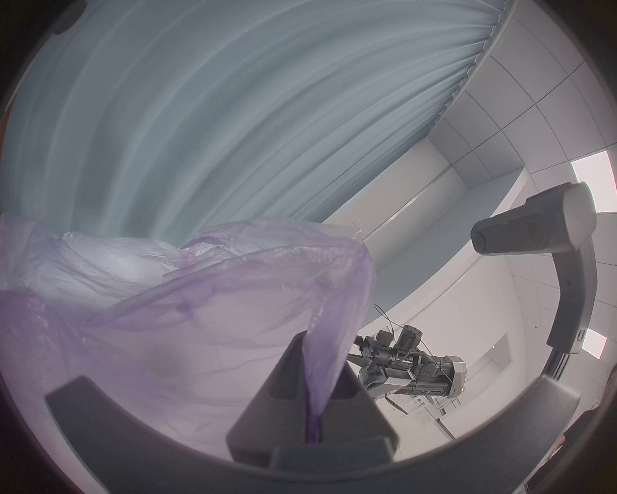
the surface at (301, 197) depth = 117 centimetres
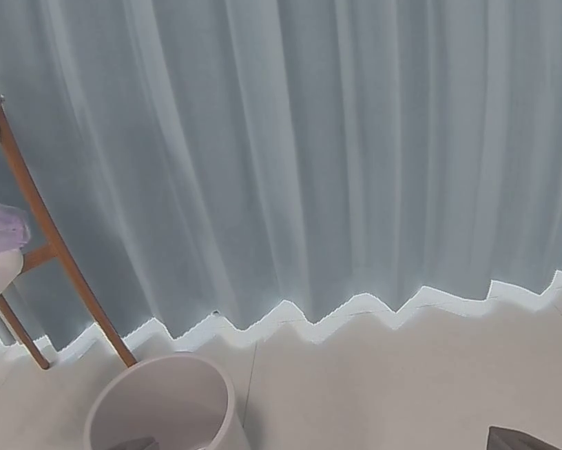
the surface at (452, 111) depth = 66 centimetres
